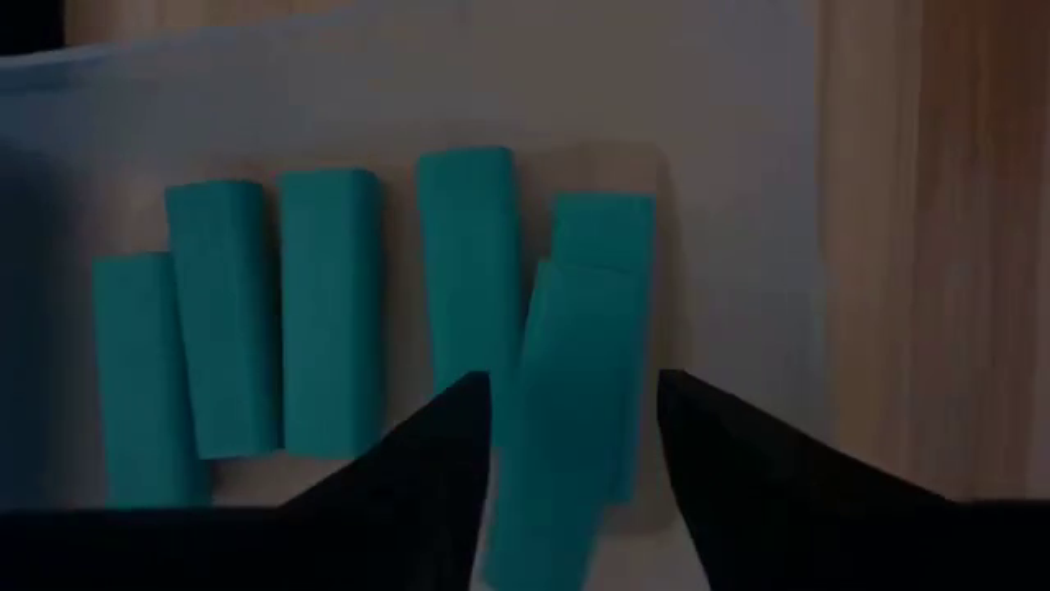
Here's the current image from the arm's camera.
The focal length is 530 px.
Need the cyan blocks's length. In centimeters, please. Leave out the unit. 7.4
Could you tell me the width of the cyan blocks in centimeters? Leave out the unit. 2.5
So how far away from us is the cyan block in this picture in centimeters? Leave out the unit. 12.2
